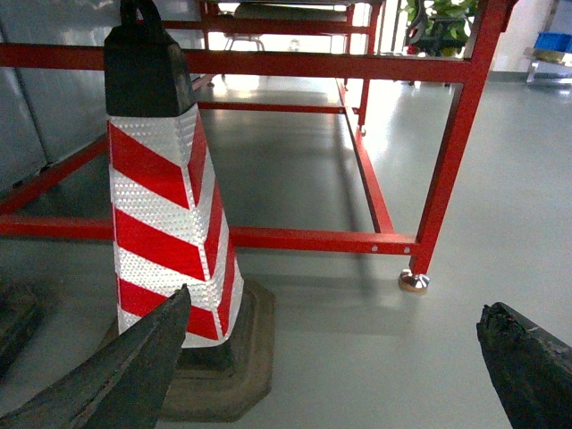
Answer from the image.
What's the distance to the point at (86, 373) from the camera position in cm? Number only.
7.0

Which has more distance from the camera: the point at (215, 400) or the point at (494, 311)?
point at (215, 400)

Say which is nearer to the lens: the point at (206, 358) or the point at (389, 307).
point at (206, 358)

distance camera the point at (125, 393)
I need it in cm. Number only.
7.1

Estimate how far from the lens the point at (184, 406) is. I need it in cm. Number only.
63.6

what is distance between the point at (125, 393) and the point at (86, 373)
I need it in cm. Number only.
0.9

